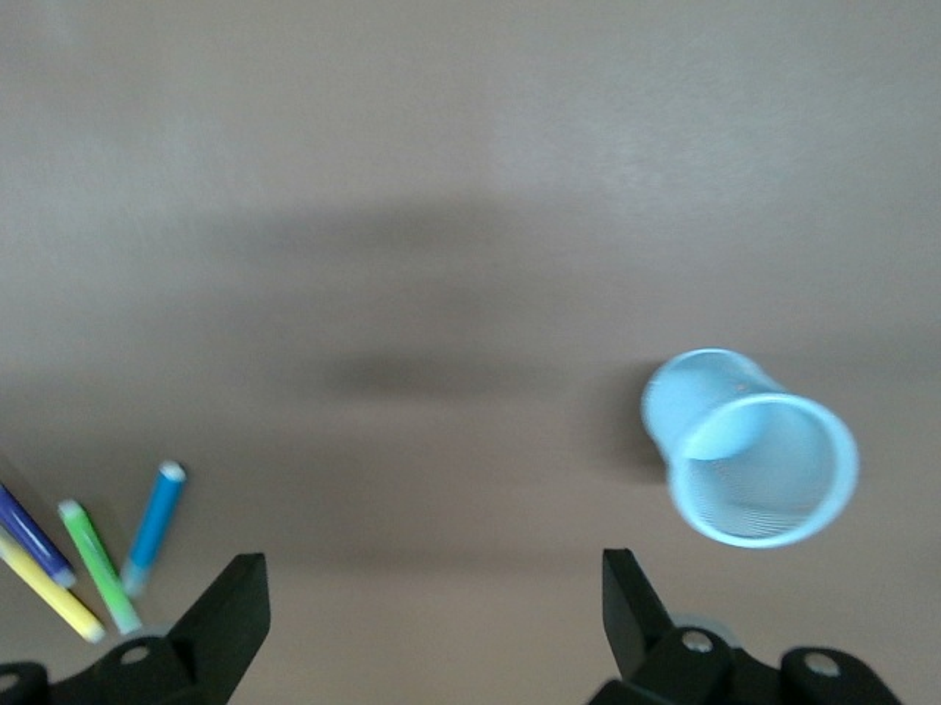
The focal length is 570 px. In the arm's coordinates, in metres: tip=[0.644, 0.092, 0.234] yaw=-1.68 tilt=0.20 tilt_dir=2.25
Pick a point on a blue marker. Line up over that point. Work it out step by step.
Blue marker: at (155, 526)
Spot straight below the gripper: (504, 351)
Gap right in the picture ≈ -0.282 m
Gap up in the picture ≈ -0.149 m
Picture right, in the arm's axes = (cos(yaw), sin(yaw)) = (cos(-1.68), sin(-1.68)) = (-0.109, -0.994)
Picture up, in the arm's axes = (-sin(yaw), cos(yaw)) = (0.994, -0.109)
Move = gap right × picture right + gap up × picture up = -0.282 × (-0.109, -0.994) + (-0.149) × (0.994, -0.109) = (-0.117, 0.297) m
Goal = tip + move = (0.644, 0.092) + (-0.117, 0.297) = (0.527, 0.389) m
Length of the move = √((-0.117)² + 0.297²) = 0.319 m
Lined up already (within 0.02 m)? 0.319 ≥ 0.02, so no
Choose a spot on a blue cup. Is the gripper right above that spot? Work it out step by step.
Blue cup: at (750, 450)
Spot straight below the gripper: (504, 351)
Gap right in the picture ≈ 0.165 m
Gap up in the picture ≈ -0.060 m
Picture right, in the arm's axes = (cos(yaw), sin(yaw)) = (cos(-1.68), sin(-1.68)) = (-0.109, -0.994)
Picture up, in the arm's axes = (-sin(yaw), cos(yaw)) = (0.994, -0.109)
Move = gap right × picture right + gap up × picture up = 0.165 × (-0.109, -0.994) + (-0.060) × (0.994, -0.109) = (-0.078, -0.157) m
Goal = tip + move = (0.644, 0.092) + (-0.078, -0.157) = (0.566, -0.065) m
Length of the move = √((-0.078)² + (-0.157)²) = 0.175 m
Lined up (within 0.02 m)? 0.175 ≥ 0.02, so no
